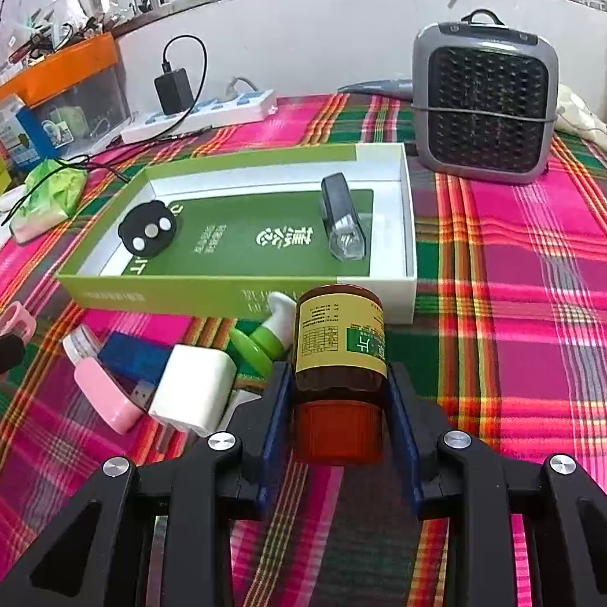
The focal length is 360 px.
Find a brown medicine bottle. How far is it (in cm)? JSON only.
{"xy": [341, 371], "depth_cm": 10.1}
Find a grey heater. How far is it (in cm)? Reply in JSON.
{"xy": [486, 84], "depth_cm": 21.5}
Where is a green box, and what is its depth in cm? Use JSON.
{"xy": [376, 168], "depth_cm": 27.4}
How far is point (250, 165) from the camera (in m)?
0.284
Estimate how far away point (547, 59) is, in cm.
18.6
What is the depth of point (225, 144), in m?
0.389
